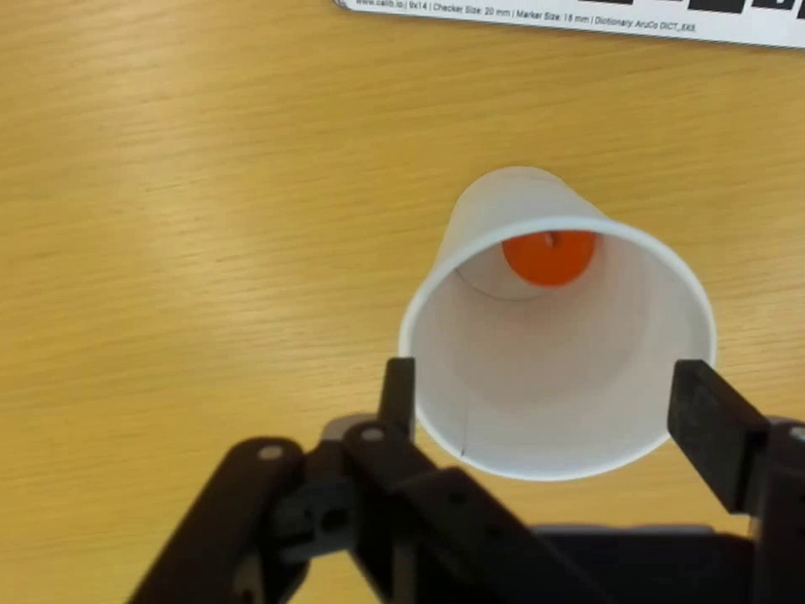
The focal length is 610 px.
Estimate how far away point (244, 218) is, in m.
0.269
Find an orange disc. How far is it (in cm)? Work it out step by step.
Location: (547, 257)
Opposite edges: (506, 261), (591, 257)
Size in pixels = sqrt((591 - 506)^2 + (261 - 257)^2) = 85 px
Actual size ≈ 3.7 cm
Distance = focal length * actual size / size in pixels = 610 * 3.7 / 85 = 26.6 cm
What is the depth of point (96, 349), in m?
0.301
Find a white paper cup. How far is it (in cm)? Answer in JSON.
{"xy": [543, 361], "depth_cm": 24.2}
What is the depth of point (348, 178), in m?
0.260
